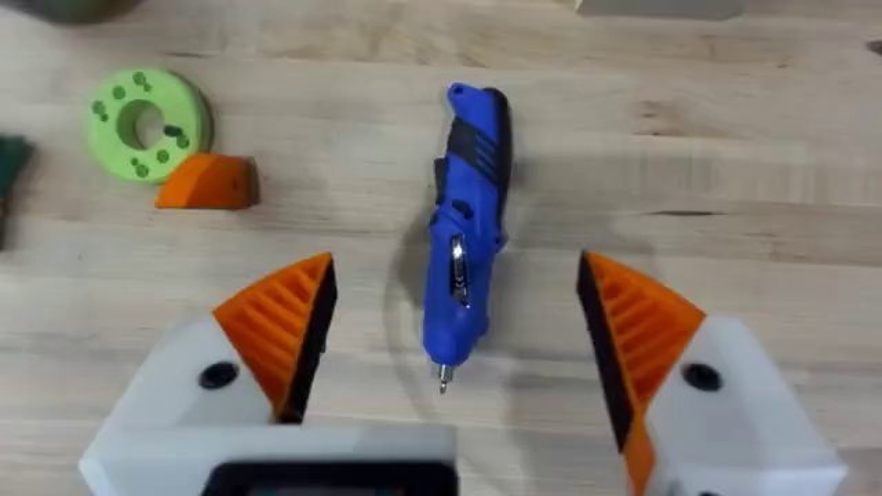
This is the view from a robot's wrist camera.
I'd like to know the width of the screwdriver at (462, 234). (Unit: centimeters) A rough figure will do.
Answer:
About 5cm.
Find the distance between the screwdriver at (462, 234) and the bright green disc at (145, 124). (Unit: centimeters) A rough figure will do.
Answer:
About 27cm.
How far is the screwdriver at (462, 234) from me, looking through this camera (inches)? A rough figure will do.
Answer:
About 14in.
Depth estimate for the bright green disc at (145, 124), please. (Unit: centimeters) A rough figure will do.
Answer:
About 40cm.
